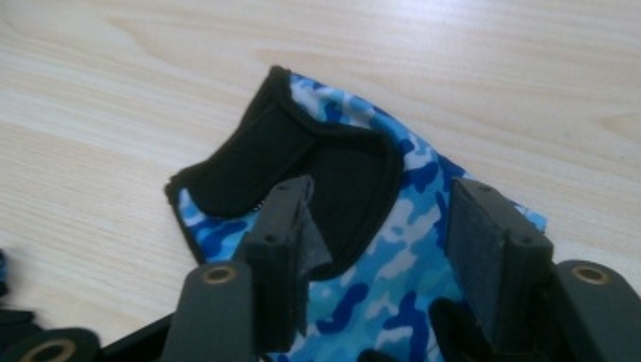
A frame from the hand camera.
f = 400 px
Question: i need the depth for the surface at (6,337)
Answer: 5.3 in

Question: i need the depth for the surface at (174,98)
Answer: 6.9 in

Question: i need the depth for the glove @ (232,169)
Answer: 5.5 in

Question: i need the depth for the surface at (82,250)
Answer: 5.8 in

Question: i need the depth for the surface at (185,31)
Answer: 7.7 in

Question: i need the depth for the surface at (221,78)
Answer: 7.0 in

